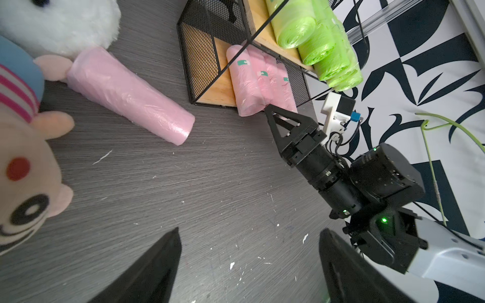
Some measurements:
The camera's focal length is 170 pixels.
If one person said the pink roll @ (100, 78) is left of the lime green roll @ (293, 23) and another said the lime green roll @ (293, 23) is left of the pink roll @ (100, 78), which claim would be right, the first claim or the second claim?
A) the second claim
B) the first claim
B) the first claim
In which direction, leftward or rightward from the camera, would a sideways sweep of the pink roll @ (100, 78) bring it into contact with the lime green roll @ (293, 23)?
A) leftward
B) rightward
B) rightward
